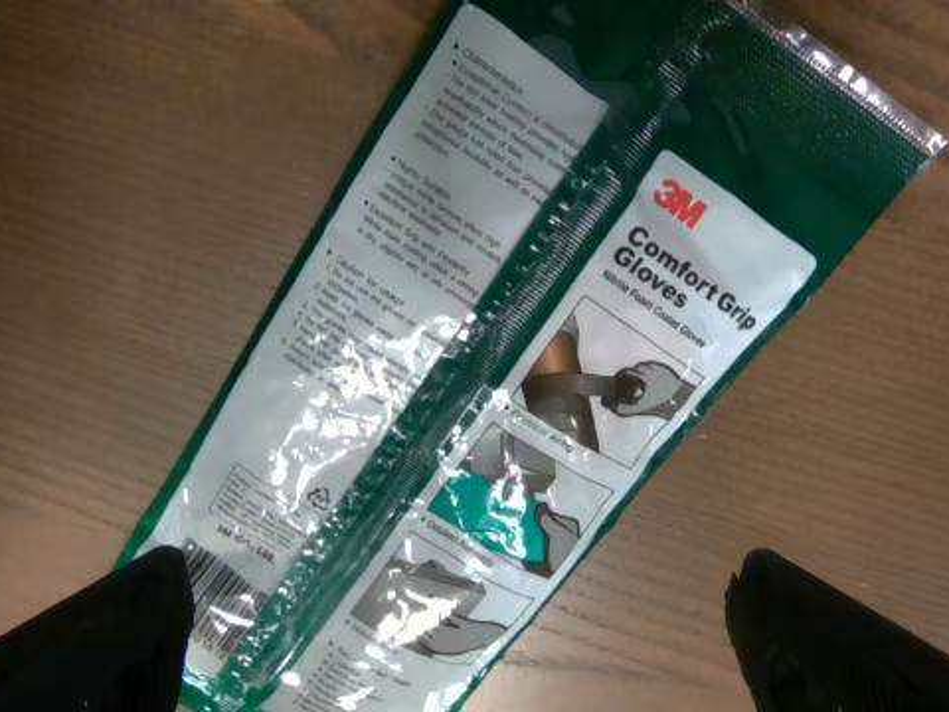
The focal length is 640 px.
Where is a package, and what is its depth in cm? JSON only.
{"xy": [629, 169], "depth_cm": 19.0}
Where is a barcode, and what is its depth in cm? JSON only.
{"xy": [228, 600], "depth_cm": 24.1}
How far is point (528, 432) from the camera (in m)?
0.212
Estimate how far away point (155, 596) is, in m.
0.086
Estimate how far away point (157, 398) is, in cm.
22.1
